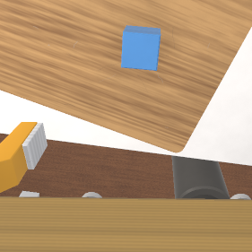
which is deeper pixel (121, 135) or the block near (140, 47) pixel (121, 135)
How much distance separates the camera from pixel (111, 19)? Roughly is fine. 13 in
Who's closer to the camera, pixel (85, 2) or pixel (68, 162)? pixel (85, 2)
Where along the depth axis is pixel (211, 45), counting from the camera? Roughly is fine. 13 in
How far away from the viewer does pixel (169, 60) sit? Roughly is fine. 14 in
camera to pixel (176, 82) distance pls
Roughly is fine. 14 in
